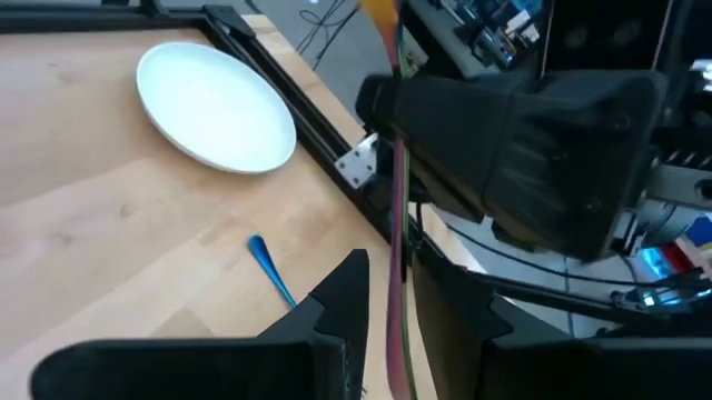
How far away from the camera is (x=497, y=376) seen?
0.175 feet

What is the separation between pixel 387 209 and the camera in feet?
1.786

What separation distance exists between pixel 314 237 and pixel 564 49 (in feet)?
1.155

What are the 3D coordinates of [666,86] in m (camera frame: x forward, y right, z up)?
(0.103, 0.089, 0.034)

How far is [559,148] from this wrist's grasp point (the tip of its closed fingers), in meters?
0.065

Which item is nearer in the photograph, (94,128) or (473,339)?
(473,339)

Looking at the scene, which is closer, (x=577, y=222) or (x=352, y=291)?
(x=352, y=291)

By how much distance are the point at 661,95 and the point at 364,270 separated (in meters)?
0.099

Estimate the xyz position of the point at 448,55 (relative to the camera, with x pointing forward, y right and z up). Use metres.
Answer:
(0.904, 0.227, 0.375)

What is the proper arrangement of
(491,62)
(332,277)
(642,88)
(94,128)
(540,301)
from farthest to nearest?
(491,62) > (540,301) > (94,128) > (642,88) > (332,277)

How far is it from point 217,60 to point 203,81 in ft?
0.137

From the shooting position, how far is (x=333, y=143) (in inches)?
22.48

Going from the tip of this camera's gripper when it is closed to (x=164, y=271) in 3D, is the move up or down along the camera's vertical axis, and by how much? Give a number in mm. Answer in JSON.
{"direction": "down", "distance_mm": 41}

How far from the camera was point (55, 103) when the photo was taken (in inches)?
12.89

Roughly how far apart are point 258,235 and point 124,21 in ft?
0.989

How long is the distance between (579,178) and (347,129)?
554 mm

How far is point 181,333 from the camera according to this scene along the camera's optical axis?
297mm

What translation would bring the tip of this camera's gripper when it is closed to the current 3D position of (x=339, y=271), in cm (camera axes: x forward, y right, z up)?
(-2.3, -1.5, 0.3)

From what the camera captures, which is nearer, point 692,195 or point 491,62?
point 692,195

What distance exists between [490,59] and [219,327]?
1.103m

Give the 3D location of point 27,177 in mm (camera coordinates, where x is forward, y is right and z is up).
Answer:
(282, -263, 21)

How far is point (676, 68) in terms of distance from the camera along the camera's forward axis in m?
0.130

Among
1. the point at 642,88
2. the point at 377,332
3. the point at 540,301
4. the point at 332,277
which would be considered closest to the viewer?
the point at 332,277

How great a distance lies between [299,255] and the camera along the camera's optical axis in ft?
1.395

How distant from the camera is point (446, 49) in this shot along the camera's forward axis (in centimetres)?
90.7

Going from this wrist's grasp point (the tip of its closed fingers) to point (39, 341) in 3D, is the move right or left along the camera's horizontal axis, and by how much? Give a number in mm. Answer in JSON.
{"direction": "left", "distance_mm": 223}

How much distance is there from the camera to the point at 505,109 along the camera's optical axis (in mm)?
100
